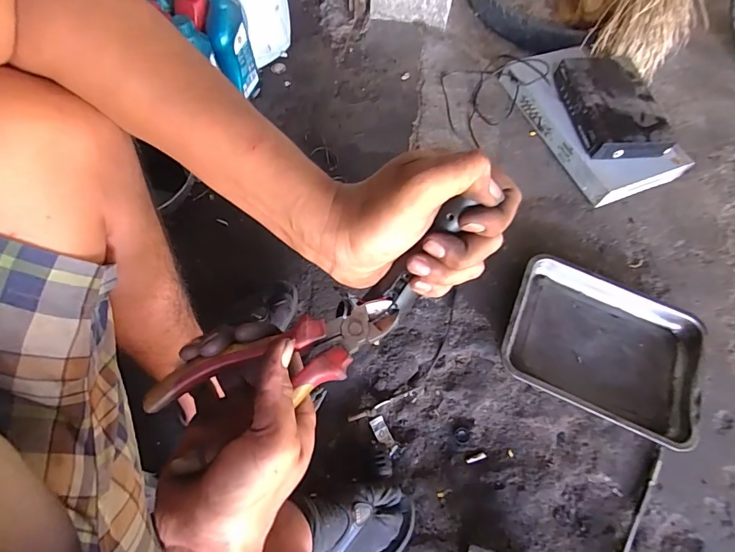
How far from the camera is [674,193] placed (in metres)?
0.97

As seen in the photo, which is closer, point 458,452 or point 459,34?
point 458,452

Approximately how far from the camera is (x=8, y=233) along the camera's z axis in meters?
0.26

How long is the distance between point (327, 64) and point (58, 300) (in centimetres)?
97.2

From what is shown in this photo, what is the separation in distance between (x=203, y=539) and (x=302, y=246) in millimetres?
179

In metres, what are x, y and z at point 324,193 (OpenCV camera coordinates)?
(-0.027, -0.052, 0.259)

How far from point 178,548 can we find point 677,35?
1376 mm

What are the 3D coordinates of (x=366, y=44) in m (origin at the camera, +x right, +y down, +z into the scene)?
(-0.002, -0.612, 1.095)

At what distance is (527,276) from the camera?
0.80 meters

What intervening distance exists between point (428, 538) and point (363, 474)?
0.14 m

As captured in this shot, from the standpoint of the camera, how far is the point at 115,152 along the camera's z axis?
316 millimetres

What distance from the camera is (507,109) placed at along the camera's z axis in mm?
1041

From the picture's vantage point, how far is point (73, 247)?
294 mm

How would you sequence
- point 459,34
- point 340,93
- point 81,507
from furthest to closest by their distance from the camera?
point 459,34 → point 340,93 → point 81,507

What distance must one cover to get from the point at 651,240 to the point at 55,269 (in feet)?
3.43

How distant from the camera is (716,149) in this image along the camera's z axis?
103.5 centimetres

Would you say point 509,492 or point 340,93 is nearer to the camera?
point 509,492

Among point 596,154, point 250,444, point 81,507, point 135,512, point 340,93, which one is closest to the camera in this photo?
point 250,444

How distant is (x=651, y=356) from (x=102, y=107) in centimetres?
92.6

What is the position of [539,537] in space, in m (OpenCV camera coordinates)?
(0.269, 0.411, 0.651)

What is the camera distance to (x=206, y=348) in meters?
0.28

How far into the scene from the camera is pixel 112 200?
0.32 meters

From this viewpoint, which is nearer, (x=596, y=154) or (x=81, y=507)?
(x=81, y=507)
